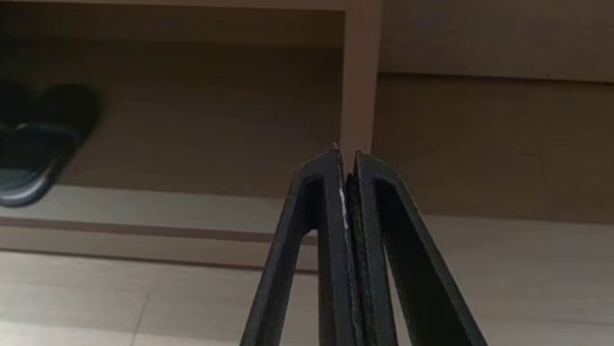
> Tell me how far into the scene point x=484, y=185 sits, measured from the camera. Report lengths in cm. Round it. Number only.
112
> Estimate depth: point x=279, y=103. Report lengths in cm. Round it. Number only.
117
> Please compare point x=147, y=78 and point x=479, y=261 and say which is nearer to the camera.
point x=479, y=261
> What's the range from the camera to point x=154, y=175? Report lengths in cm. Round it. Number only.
103
